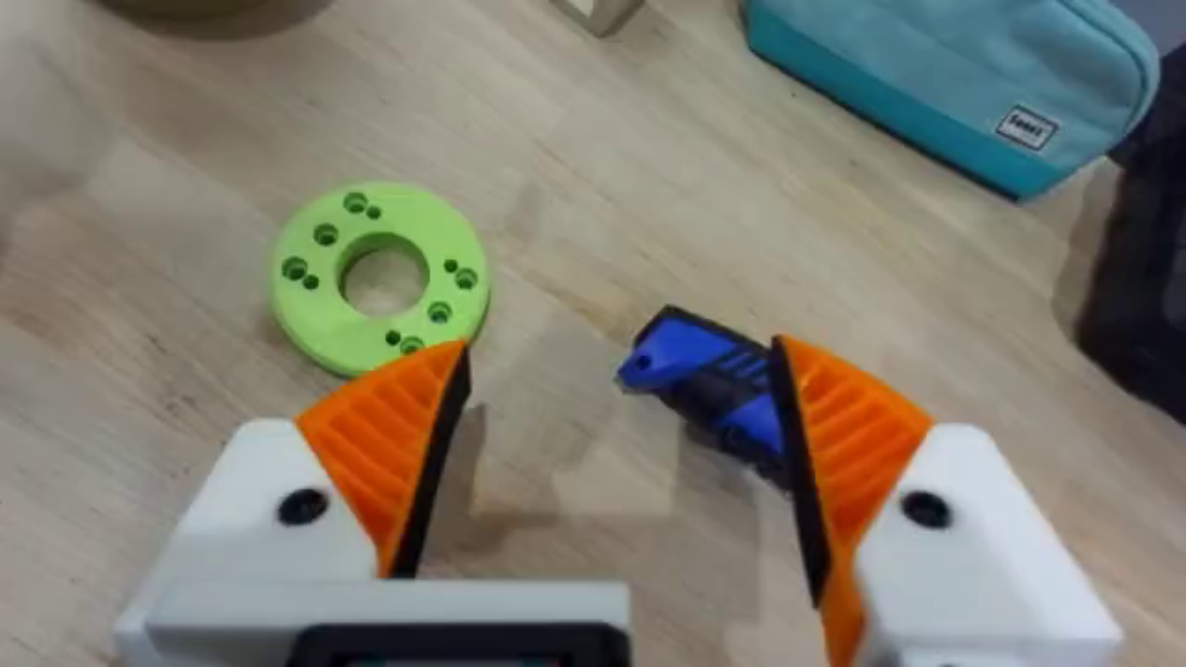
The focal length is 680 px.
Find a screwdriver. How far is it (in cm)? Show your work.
Location: (710, 377)
Opposite edges: (699, 432), (756, 341)
Span in pixels = sqrt((756 - 699)^2 + (432 - 341)^2) = 107 px
Real span ≈ 4.9 cm
Distance = focal length * real span / span in pixels = 680 * 4.9 / 107 = 31.1 cm
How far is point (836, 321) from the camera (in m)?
0.364
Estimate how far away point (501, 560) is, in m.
0.286
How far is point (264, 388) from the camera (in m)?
0.281
